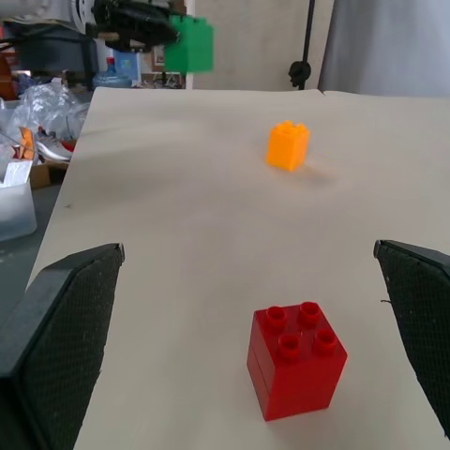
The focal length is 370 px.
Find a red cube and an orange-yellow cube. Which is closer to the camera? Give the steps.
Red cube: at (297, 355), depth ≈ 14.5 cm
Orange-yellow cube: at (289, 141), depth ≈ 37.3 cm
Comparison: 14.5 < 37.3
Closer: red cube
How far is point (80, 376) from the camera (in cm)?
7.2
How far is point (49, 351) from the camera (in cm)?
6.1
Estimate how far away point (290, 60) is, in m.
1.027
